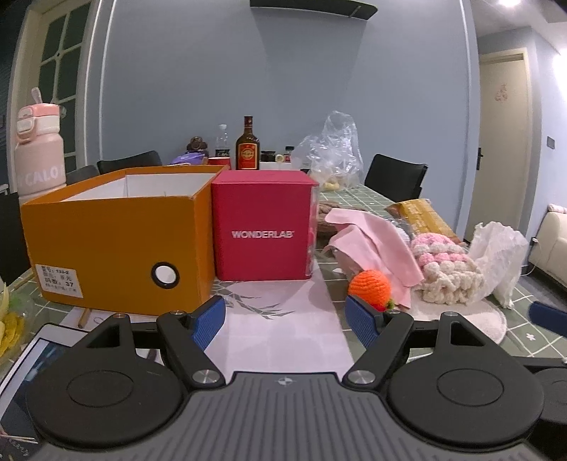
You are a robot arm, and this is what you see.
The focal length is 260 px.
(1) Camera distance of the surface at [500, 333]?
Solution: It's about 19.4 cm away.
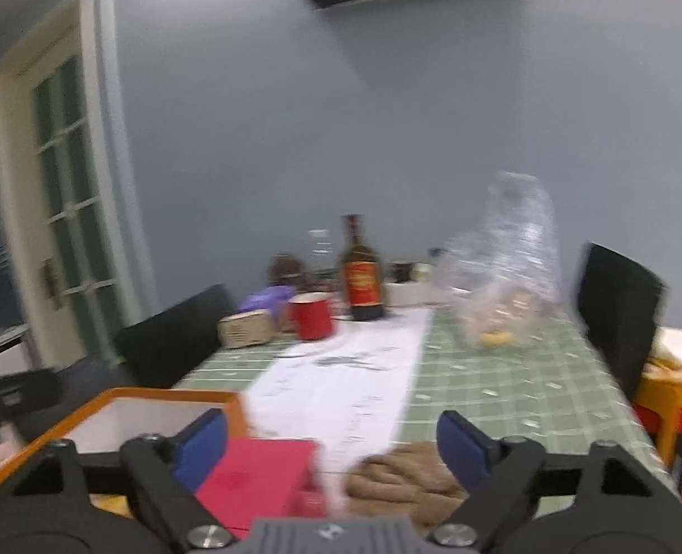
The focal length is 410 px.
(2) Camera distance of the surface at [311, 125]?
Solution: It's about 111.0 cm away.
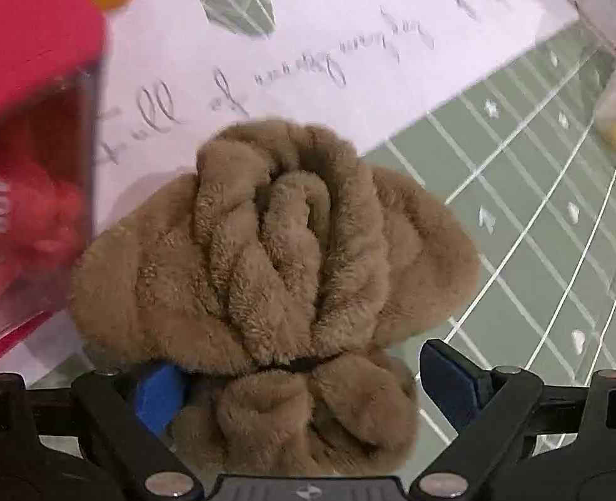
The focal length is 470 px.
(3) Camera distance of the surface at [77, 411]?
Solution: It's about 8.7 cm away.
